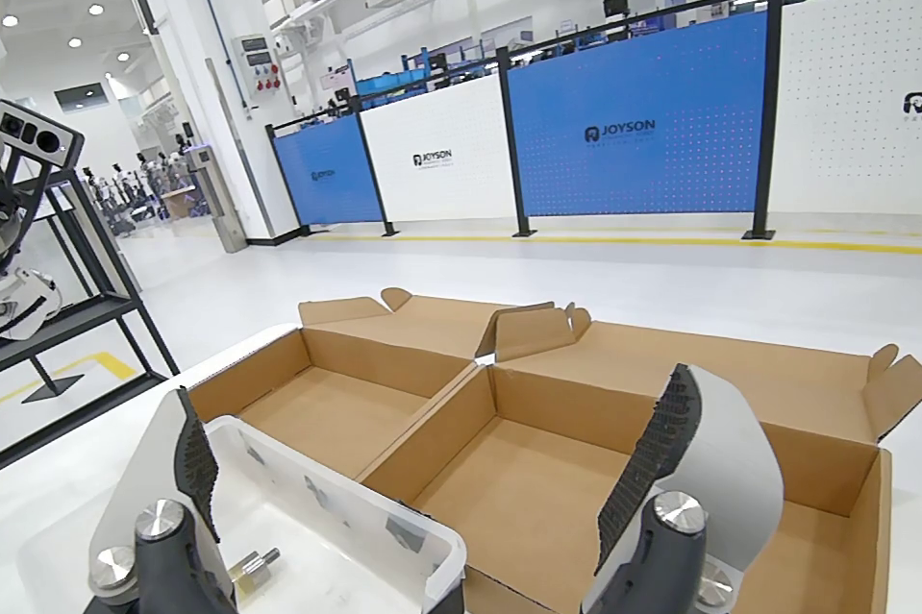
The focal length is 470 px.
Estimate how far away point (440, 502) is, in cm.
42.6
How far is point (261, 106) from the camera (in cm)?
396.3
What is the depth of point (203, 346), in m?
2.69
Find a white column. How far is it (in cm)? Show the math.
Position in the image: (196, 29)
Endpoints: (166, 57), (268, 26)
Span in the image = √((268 − 166)² + (57 − 26)²) = 107 px
Physical span ≈ 86.7 cm
Distance = focal length × physical span ÷ span in the image = 470 × 86.7 ÷ 107 = 380.8 cm
